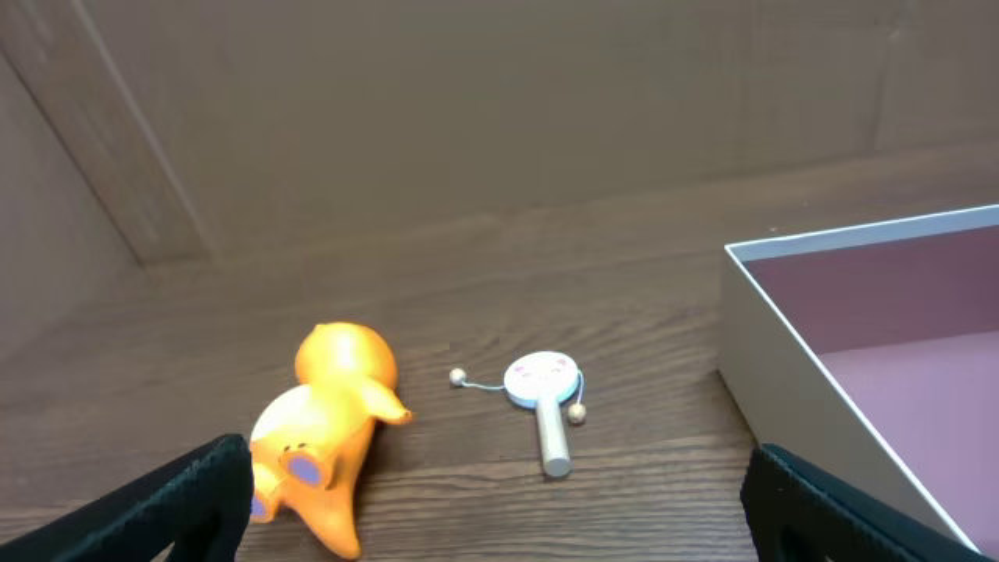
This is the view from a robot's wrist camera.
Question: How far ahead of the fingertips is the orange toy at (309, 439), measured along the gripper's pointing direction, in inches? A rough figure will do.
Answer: 4

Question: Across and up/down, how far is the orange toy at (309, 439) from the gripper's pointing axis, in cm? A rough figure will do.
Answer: 9 to the left, 10 down

